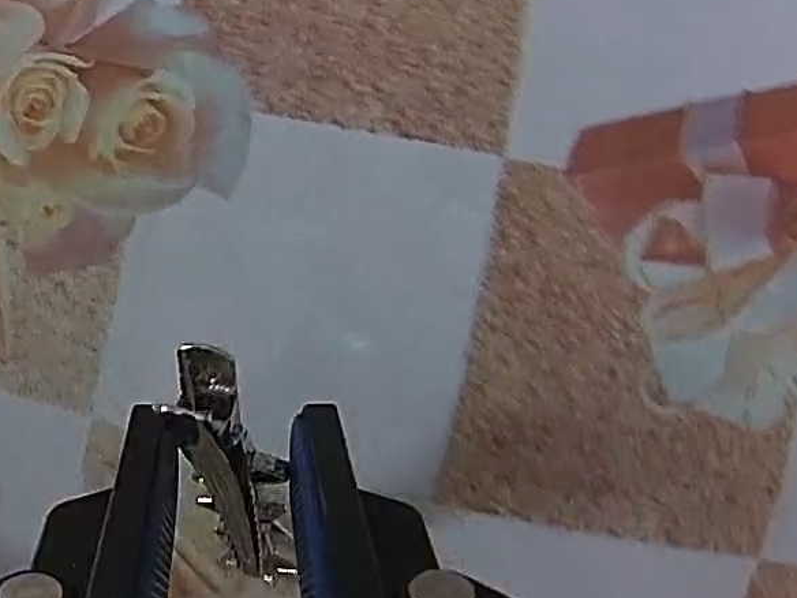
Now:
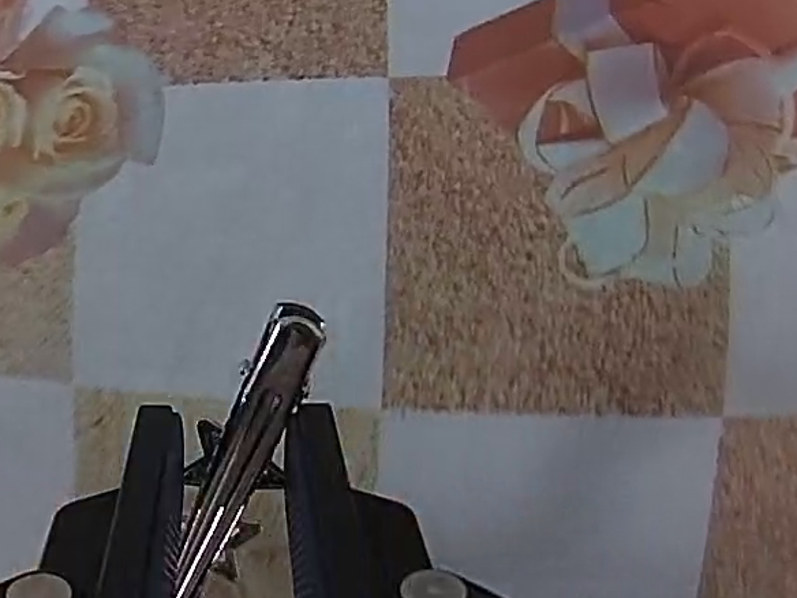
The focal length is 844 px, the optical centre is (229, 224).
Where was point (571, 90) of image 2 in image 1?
[683, 210]
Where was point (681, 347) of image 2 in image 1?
[736, 486]
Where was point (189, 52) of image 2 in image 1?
[290, 81]
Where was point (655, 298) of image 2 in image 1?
[722, 434]
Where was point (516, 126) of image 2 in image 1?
[623, 235]
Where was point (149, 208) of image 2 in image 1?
[214, 243]
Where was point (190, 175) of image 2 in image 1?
[268, 217]
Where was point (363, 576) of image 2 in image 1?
on the gripper
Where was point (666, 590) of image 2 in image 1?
out of view
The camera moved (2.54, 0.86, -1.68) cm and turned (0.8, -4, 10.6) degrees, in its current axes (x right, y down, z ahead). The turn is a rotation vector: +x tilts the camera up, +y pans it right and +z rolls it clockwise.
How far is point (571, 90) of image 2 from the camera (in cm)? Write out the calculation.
Match in image 1: (683, 210)
Lens distortion: too large to triangulate
Estimated depth ≈ 14.6 cm
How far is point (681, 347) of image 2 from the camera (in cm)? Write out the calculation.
Match in image 1: (736, 486)
Lens distortion: too large to triangulate
Estimated depth ≈ 13.7 cm
